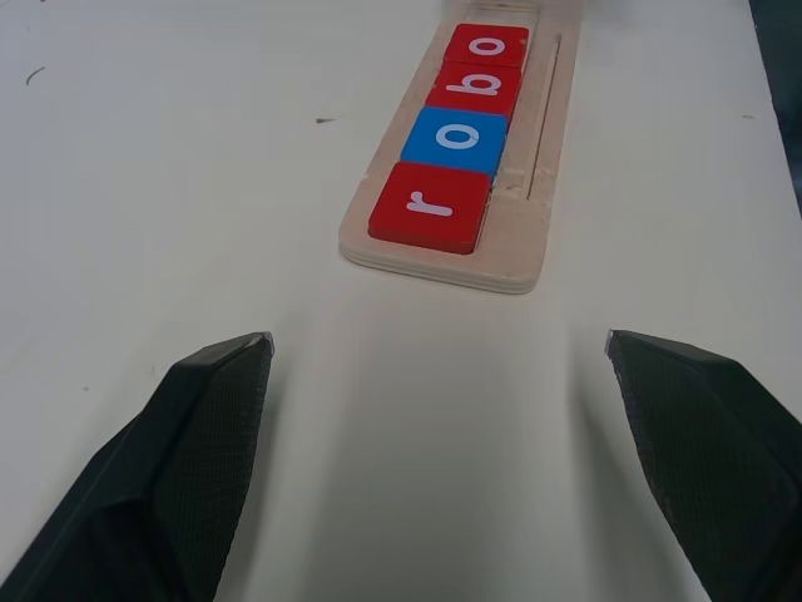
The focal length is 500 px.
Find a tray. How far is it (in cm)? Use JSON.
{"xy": [539, 188], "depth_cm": 14.7}
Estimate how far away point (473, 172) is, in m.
0.146
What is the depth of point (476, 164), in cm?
14.8
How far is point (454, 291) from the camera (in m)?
0.135
